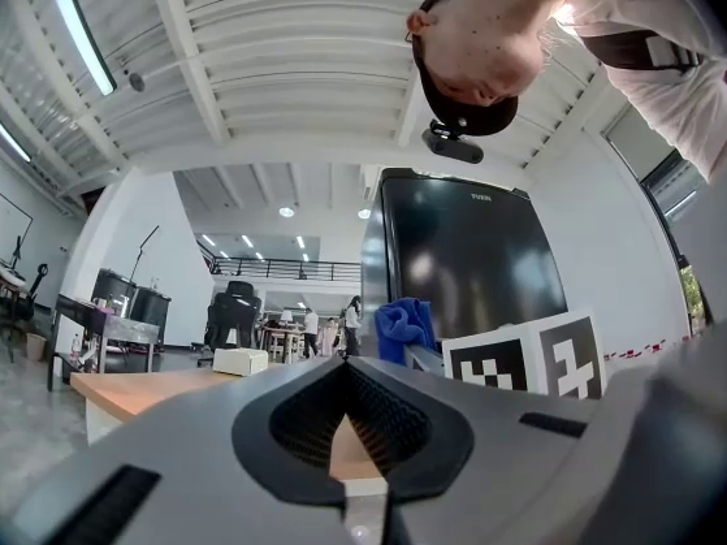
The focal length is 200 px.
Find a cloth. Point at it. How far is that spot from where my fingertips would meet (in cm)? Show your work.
Where the fingertips would meet: at (358, 353), depth ≈ 11.0 cm
Cloth: at (402, 321), depth ≈ 22.7 cm
Forward = object depth - fingertip depth = 22.7 - 11.0 = 11.7 cm
Right of the fingertips ≈ 6.1 cm
Down from the fingertips ≈ 1.7 cm
Straight-line distance = sqrt(forward^2 + right^2 + down^2) = sqrt(11.7^2 + 6.1^2 + 1.7^2) = 13.3 cm
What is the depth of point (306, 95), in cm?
153.3
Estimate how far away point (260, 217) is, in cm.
483.0
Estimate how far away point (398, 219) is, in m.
0.342
